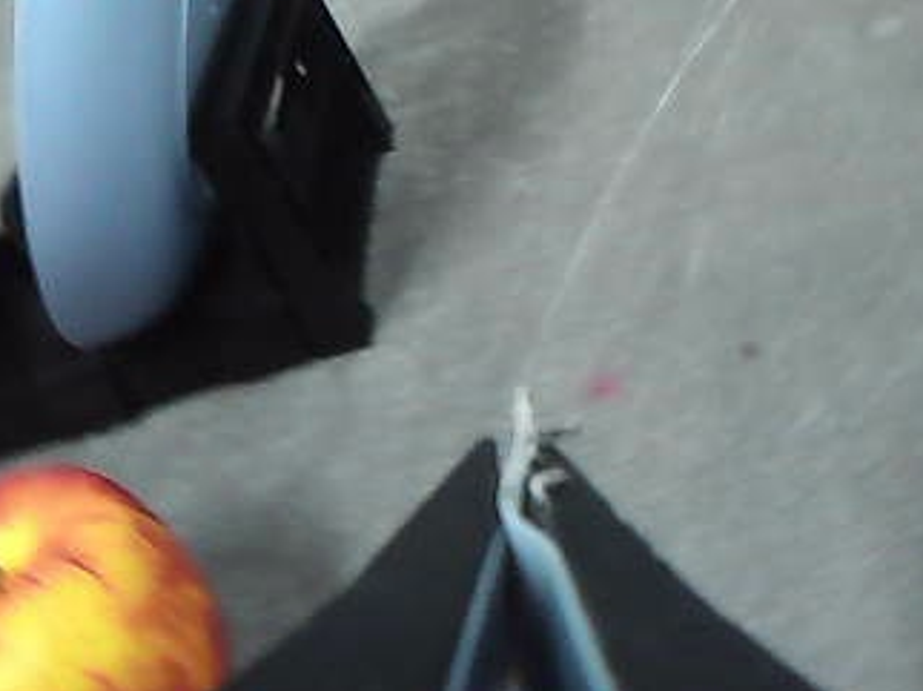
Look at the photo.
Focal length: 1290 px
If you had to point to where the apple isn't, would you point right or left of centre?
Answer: right
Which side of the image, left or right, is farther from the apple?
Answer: right
